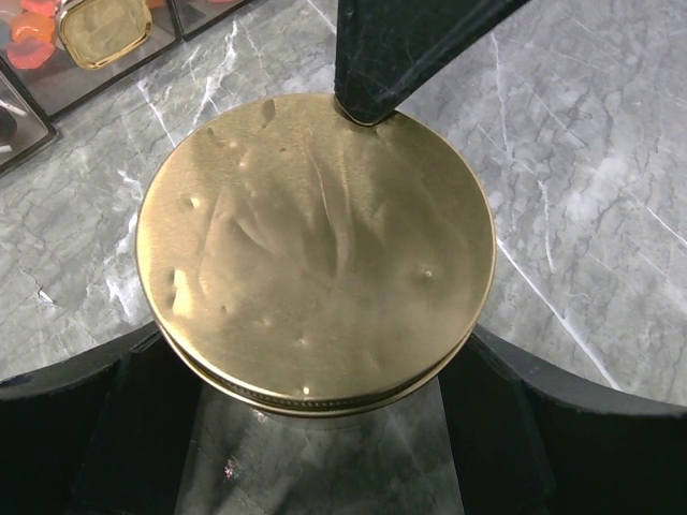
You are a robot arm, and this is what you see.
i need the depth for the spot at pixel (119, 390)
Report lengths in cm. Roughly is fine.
It's roughly 8 cm from the lens.
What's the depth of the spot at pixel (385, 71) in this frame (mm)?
It's 95 mm away.
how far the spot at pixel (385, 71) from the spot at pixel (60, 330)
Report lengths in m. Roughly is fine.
Straight line: 0.14 m.
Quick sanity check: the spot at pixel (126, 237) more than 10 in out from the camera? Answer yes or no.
No.
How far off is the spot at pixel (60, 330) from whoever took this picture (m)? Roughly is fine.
Depth: 0.15 m.
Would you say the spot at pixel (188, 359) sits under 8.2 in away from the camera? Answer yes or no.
Yes.
